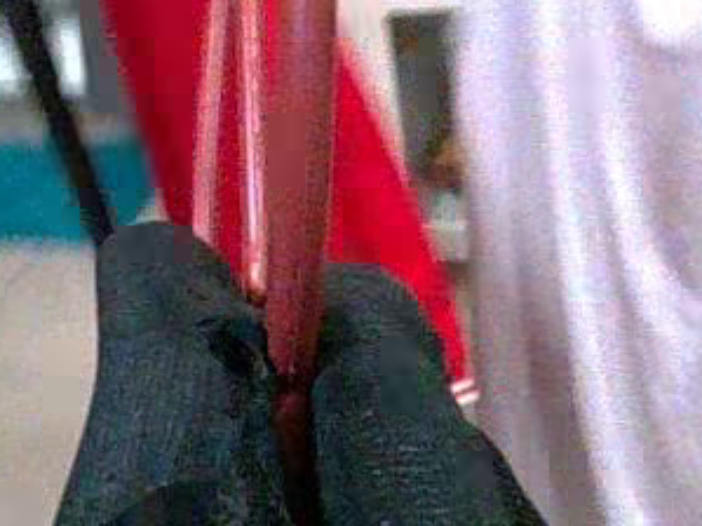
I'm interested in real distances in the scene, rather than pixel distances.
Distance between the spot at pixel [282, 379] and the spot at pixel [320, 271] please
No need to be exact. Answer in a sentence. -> As the crow flies, the spot at pixel [282, 379] to the spot at pixel [320, 271] is 0.01 meters.
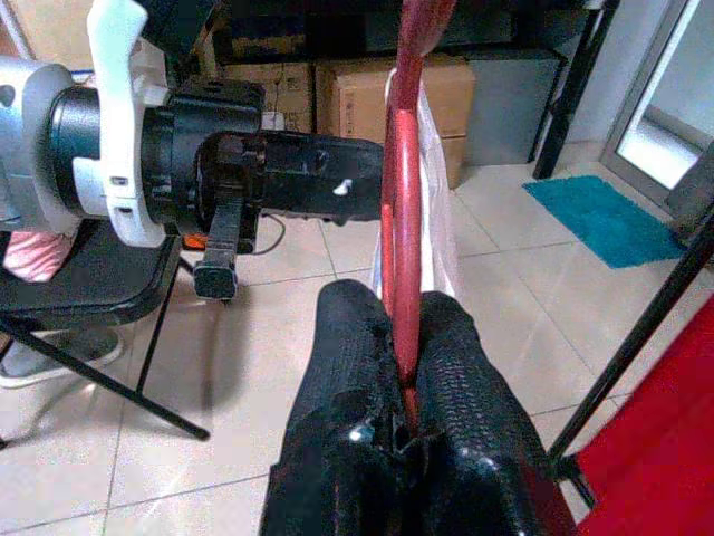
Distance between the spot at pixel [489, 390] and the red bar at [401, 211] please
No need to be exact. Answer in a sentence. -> As the crow flies, the spot at pixel [489, 390] to the red bar at [401, 211] is 0.03 meters.
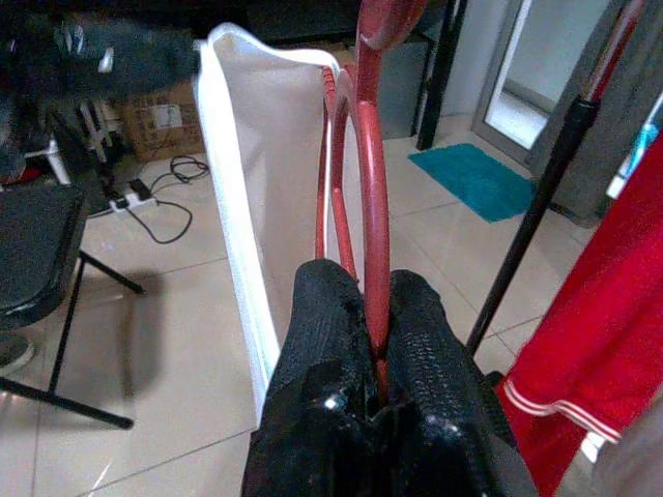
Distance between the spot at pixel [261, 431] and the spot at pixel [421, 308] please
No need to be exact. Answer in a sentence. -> As the crow flies, the spot at pixel [261, 431] to the spot at pixel [421, 308] is 0.03 meters.
